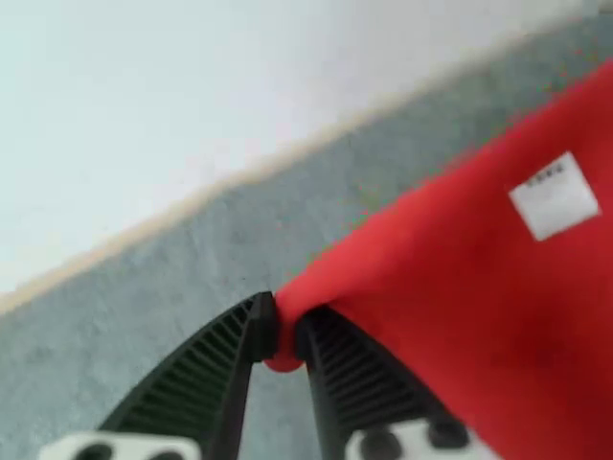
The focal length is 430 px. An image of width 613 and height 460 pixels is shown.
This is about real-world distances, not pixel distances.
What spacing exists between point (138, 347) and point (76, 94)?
0.170m

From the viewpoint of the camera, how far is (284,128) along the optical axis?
1.064 feet

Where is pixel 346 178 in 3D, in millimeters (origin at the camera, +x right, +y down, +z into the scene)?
(26, -35, 285)

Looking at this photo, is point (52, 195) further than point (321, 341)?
Yes

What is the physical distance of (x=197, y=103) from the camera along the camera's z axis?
1.014 feet

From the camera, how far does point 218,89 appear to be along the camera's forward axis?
0.998 ft

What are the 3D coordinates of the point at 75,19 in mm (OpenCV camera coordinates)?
(-130, -119, 243)

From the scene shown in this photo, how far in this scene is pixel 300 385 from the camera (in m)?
0.237

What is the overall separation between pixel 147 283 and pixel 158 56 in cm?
15.5

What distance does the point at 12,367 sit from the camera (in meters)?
0.336

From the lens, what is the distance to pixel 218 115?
32.0cm

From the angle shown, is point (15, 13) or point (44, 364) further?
point (44, 364)

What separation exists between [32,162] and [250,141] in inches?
6.18

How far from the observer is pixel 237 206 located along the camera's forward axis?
1.025 ft

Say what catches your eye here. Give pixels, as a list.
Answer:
- red shirt [460,278]

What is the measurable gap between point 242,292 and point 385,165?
12.3 cm

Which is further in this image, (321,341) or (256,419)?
(256,419)

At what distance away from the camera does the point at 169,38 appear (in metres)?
0.267
